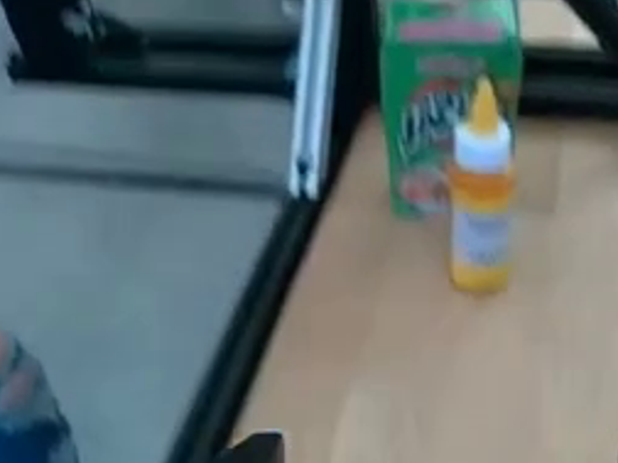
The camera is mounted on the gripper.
In this gripper camera view, is the yellow bottle narrow enough to fit between fingers that open to 2.1 centimeters?
(1) No (2) Yes
1
Which direction on screen, down or up, brings the yellow bottle to the green carton located at 447,33?
(1) up (2) down
1
